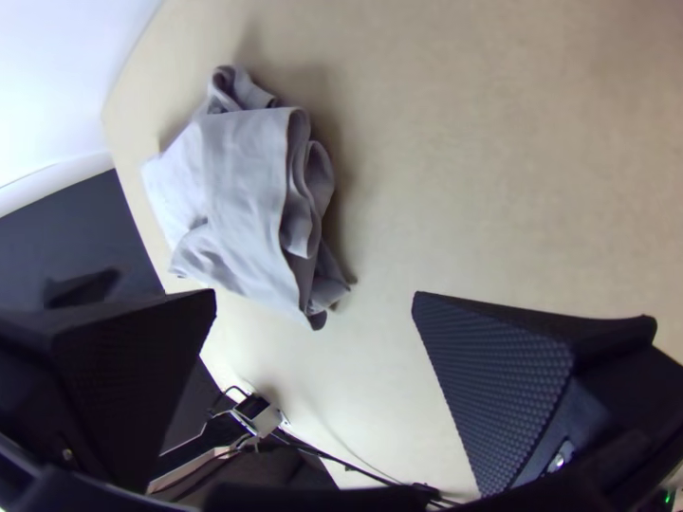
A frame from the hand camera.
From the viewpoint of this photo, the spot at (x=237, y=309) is forty-five centimetres away.
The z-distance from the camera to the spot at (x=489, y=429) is seven centimetres.
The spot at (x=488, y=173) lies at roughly seventeen centimetres from the camera.
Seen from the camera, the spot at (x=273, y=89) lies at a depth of twenty-three centimetres.
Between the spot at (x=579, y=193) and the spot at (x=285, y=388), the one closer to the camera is the spot at (x=579, y=193).
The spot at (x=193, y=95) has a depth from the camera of twenty-nine centimetres.
